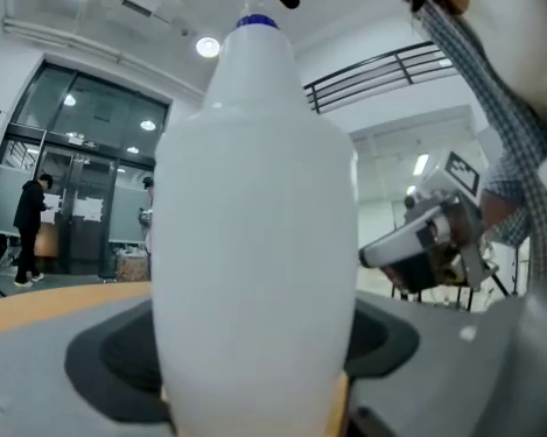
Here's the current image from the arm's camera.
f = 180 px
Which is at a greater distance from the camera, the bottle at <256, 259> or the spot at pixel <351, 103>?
It would be the spot at pixel <351, 103>.
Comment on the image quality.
The image is somewhat soft and grainy, with strong wide-angle distortion.
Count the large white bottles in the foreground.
There is one large white bottle in the foreground.
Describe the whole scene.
A large white object with a narrow blue-ringed top fills the middle of a wide-angle view of an indoor space with white walls. On the left, a person in dark clothes stands near tall glass doors with papers stuck on them. On the right, someone in a checked sleeve is by a handheld device with a black-and-white square marker, below a railing on an upper level.
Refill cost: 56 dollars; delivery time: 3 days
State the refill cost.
The refill cost is 56 dollars.
